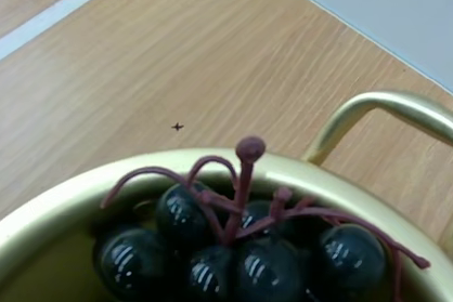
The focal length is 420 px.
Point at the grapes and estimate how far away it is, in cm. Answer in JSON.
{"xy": [247, 270], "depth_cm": 10.2}
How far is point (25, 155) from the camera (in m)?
0.201
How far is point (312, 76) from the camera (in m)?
0.230
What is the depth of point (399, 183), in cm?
20.8
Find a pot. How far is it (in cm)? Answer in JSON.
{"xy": [21, 232], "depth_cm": 11.5}
